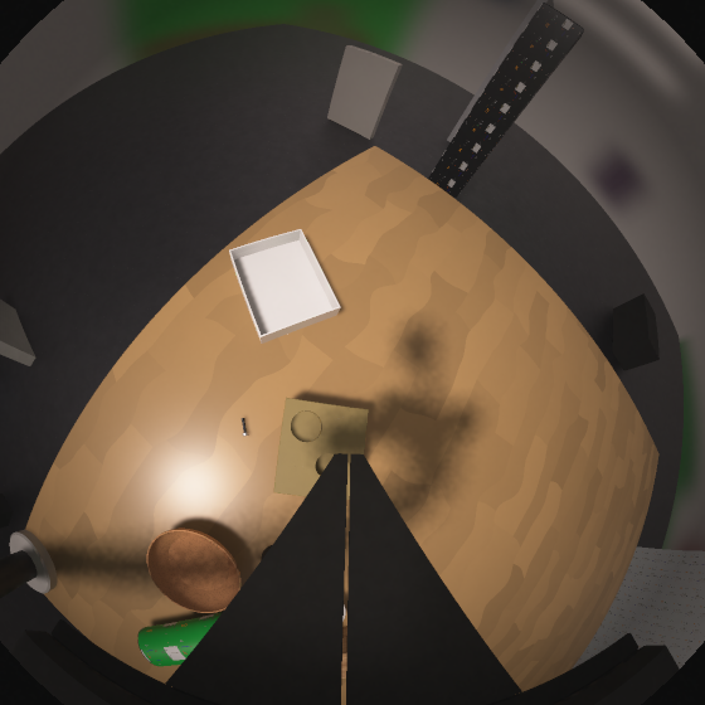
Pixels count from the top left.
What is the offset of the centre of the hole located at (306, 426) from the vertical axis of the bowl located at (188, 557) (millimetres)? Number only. 193
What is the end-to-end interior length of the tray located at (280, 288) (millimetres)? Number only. 111
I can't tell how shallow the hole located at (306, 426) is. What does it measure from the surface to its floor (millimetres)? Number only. 7
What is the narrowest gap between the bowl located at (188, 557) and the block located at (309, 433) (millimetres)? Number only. 81
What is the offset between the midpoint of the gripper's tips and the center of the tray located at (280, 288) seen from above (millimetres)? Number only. 176
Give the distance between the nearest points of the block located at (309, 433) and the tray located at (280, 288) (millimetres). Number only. 67
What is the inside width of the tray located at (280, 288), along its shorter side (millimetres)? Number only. 87
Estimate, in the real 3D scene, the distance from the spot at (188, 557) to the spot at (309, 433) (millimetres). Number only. 194
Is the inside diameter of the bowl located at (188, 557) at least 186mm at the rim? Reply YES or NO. NO.
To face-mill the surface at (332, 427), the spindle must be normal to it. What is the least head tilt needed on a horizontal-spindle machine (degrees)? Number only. 90
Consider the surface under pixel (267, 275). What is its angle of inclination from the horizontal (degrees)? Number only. 0
